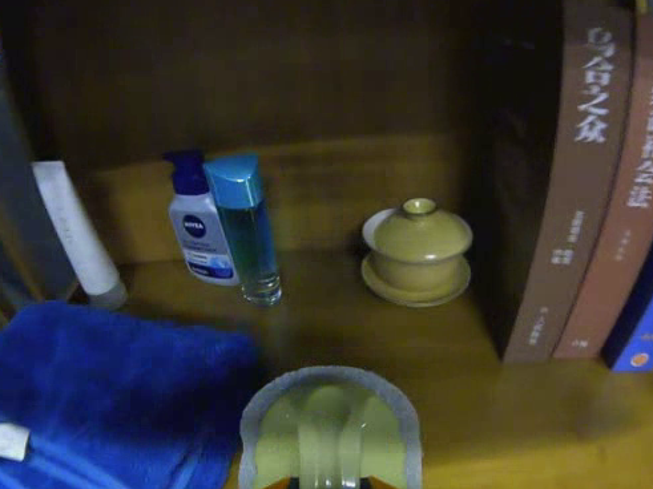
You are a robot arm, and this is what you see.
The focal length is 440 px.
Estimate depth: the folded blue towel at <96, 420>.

About 184 mm

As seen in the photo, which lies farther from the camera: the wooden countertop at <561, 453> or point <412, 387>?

Point <412, 387>

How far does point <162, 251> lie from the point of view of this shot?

About 420 mm

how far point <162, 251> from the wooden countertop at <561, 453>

About 399 mm

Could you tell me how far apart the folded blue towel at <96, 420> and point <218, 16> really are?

About 328 mm

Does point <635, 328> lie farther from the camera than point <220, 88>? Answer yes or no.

No

